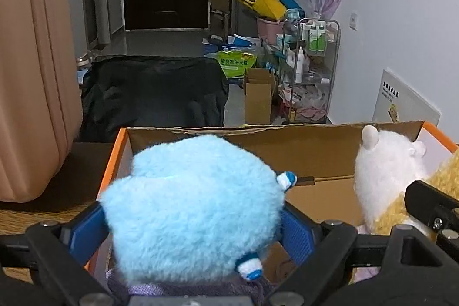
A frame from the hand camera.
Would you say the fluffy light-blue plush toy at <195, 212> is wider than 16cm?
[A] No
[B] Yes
[A]

